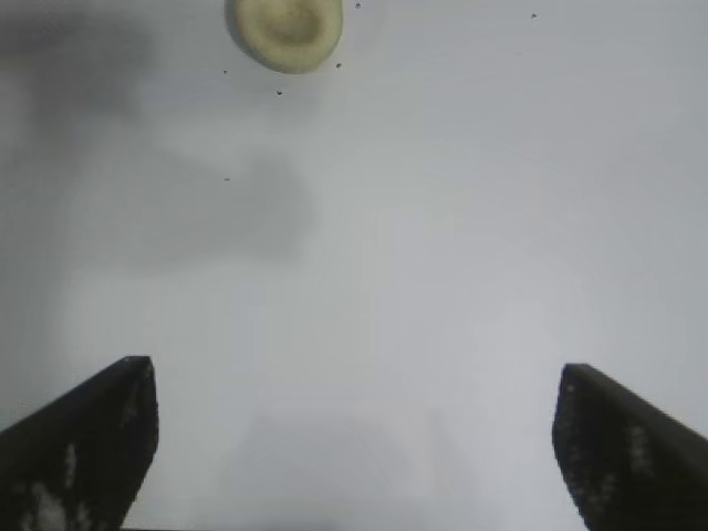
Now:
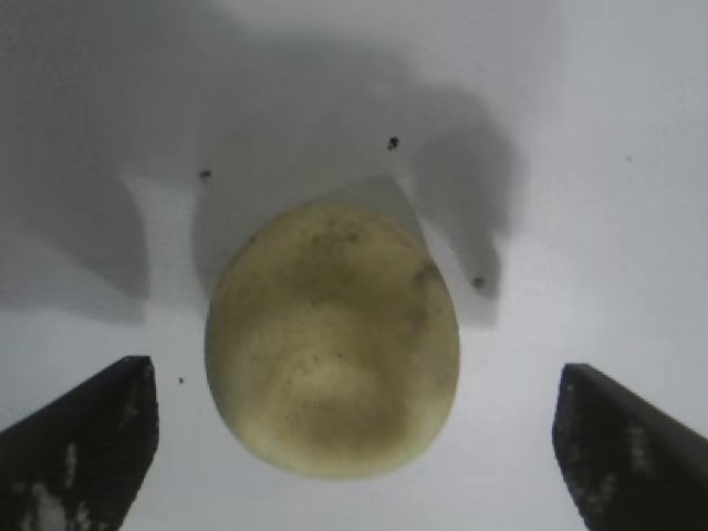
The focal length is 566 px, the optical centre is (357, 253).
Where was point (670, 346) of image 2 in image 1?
[448, 46]
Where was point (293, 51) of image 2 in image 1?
out of view
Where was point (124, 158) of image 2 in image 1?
out of view
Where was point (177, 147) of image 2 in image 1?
out of view
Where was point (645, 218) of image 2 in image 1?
out of view
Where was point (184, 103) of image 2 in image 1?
out of view
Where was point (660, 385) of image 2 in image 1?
[448, 68]
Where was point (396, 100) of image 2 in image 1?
out of view
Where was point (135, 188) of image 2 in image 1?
out of view
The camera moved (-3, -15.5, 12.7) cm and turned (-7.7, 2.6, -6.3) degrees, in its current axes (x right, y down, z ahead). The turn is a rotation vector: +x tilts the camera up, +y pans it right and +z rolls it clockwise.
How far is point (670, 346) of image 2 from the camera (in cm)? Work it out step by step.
Match in image 1: (448, 46)
Lens distortion: small
Corrected for the turn = (448, 46) rotated by (7.7, -2.6, 6.3) degrees = (454, -32)
Parallax in y = -32 − 346 = -378 px
Pixels from centre = -32 − 253 = -285 px
Depth = (focal length × move down − pixels from centre × move ahead) / parallax = (566 × (-15.5) − (-285) × 12.7) / (-378) = (-8773 − (-3619.5)) / (-378) = -5153.5 / (-378) = 13.6 cm
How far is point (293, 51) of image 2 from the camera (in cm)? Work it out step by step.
Match in image 1: out of view, so can't triangulate
Estimated depth ≈ 11.9 cm
